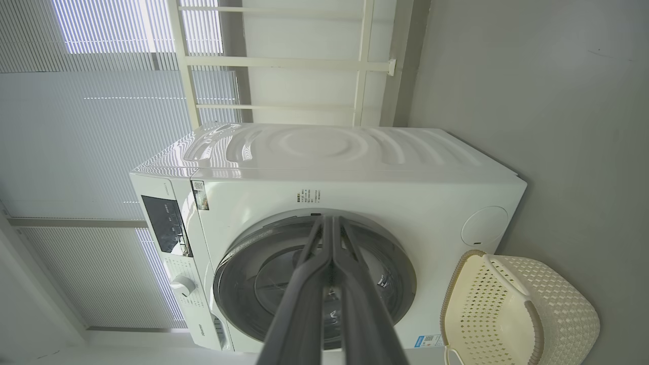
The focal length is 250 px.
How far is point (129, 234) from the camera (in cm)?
165.7
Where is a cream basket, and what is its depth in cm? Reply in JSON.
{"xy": [516, 315], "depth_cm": 52.4}
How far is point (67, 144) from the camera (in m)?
1.380
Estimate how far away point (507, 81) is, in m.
0.562
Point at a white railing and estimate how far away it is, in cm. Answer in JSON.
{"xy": [284, 61], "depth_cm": 101.8}
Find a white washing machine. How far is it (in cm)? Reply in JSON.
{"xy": [354, 167], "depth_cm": 50.7}
